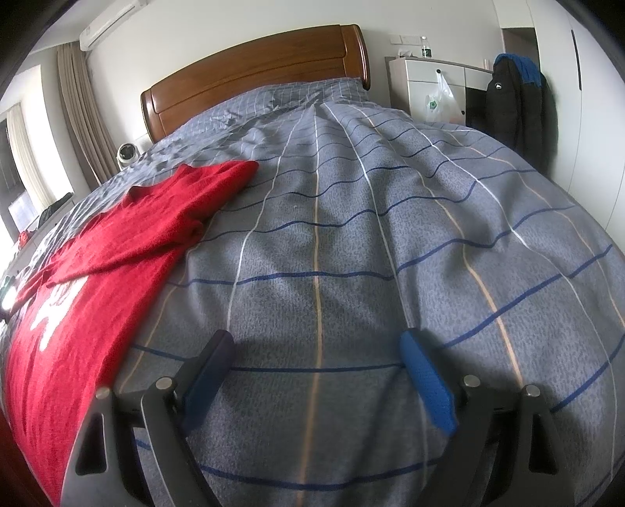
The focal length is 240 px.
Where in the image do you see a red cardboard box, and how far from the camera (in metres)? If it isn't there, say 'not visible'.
not visible
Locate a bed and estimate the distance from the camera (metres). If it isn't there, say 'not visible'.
(352, 234), 0.14 m
